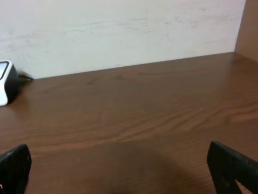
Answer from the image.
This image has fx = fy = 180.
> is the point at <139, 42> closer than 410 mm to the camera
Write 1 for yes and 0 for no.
0
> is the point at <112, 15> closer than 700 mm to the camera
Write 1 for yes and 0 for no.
1
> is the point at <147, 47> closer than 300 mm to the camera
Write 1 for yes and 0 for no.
0
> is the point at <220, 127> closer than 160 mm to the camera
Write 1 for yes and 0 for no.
0
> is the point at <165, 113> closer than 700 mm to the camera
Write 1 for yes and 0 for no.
1
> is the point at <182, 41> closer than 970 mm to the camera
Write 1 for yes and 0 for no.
1
